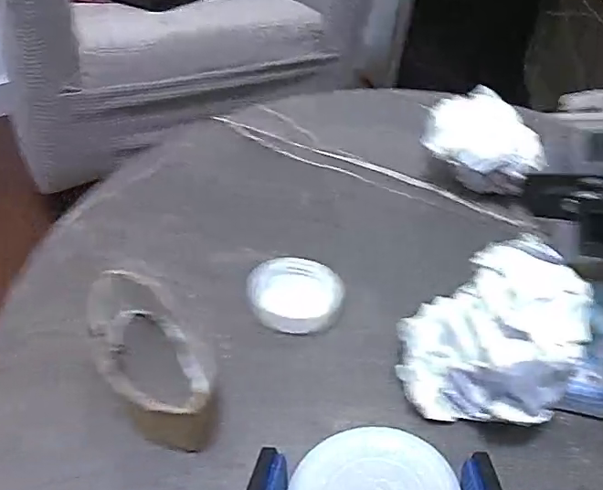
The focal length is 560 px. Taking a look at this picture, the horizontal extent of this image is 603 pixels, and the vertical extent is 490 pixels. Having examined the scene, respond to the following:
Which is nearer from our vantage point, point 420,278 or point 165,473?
point 165,473

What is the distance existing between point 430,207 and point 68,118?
0.79m

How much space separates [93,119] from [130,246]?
76.3cm

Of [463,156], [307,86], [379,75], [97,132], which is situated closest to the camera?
[463,156]

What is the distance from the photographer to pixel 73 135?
900 mm

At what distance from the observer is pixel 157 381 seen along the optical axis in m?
0.17

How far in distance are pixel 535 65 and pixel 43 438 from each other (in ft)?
5.73

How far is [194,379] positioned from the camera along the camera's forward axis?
6.84 inches

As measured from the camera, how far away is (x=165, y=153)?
0.28 m

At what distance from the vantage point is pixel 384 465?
10.7 cm

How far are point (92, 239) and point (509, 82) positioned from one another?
5.595 ft

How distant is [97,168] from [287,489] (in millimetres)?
957

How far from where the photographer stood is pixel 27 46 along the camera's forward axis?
2.514 ft

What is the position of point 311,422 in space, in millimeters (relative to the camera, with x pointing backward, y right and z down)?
(-168, 2, 55)

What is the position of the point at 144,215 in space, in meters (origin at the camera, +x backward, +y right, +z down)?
(-0.243, -0.070, -0.014)

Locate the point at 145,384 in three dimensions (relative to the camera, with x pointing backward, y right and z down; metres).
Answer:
(-0.172, -0.051, 0.043)

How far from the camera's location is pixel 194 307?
0.664ft

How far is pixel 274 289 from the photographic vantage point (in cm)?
20.1

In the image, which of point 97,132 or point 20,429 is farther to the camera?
point 97,132

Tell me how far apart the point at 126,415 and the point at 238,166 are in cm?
14.8

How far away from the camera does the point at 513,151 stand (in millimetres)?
257

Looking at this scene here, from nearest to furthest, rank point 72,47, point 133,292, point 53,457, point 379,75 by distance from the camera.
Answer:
point 53,457
point 133,292
point 72,47
point 379,75

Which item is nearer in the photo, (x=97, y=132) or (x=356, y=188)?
(x=356, y=188)
